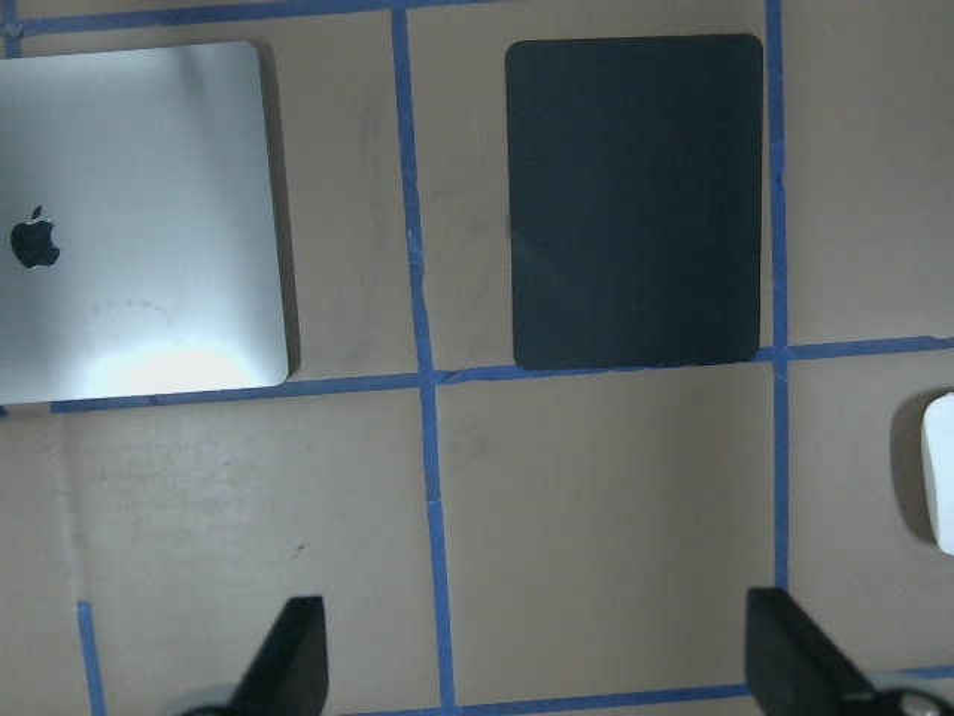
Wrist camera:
Operator: left shift needed to align gripper with the notebook @ column 140, row 284?
1. Yes
2. No
Robot: 1. Yes
Operator: My camera shows the notebook @ column 140, row 284; should I move up or down in this frame to point straight at it?
1. up
2. down
Robot: 1. up
Operator: Report the distance the notebook @ column 140, row 284 lies ahead of the fingertips along the gripper's heading.
1. 63.7 cm
2. 29.2 cm
Robot: 2. 29.2 cm
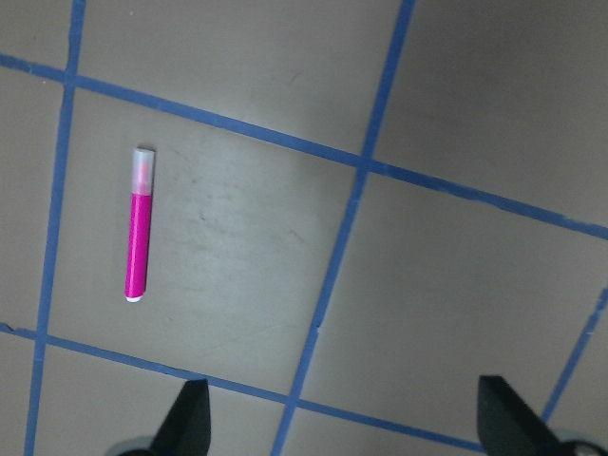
Operator: left shift needed to align gripper with the pen @ column 142, row 156?
1. No
2. Yes
Robot: 2. Yes
Operator: My camera shows the pen @ column 142, row 156; should I move up or down in this frame to point straight at it?
1. up
2. down
Robot: 1. up
Operator: Report the distance the pen @ column 142, row 156 lies ahead of the fingertips along the gripper's heading.
1. 9.8 cm
2. 100.9 cm
3. 46.3 cm
4. 21.3 cm
Robot: 4. 21.3 cm
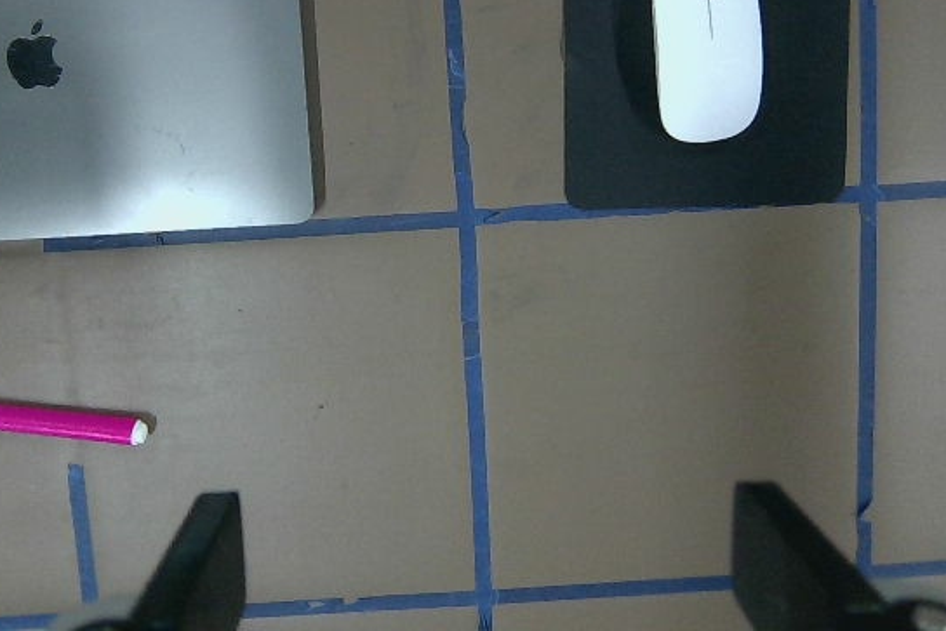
Operator: left shift needed to align gripper with the notebook @ column 84, row 39?
1. Yes
2. No
Robot: 1. Yes
Operator: My camera shows the notebook @ column 84, row 39; should I move up or down in this frame to point straight at it?
1. up
2. down
Robot: 1. up
Operator: Report the distance the notebook @ column 84, row 39 lies ahead of the fingertips along the gripper's heading.
1. 129.5 cm
2. 31.2 cm
3. 15.3 cm
4. 63.5 cm
Robot: 2. 31.2 cm
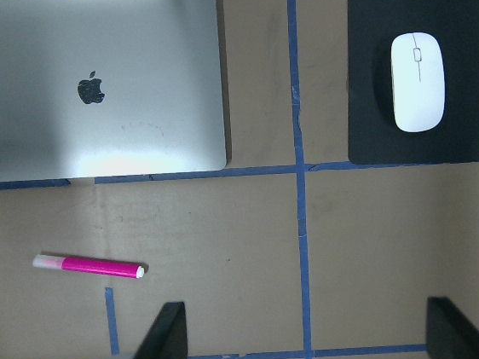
Operator: left shift needed to align gripper with the mouse @ column 415, row 52?
1. No
2. Yes
Robot: 1. No
Operator: My camera shows the mouse @ column 415, row 52; should I move up or down in this frame to point straight at it?
1. up
2. down
Robot: 1. up
Operator: Report the distance the mouse @ column 415, row 52 lies ahead of the fingertips along the gripper's heading.
1. 30.0 cm
2. 44.8 cm
Robot: 1. 30.0 cm
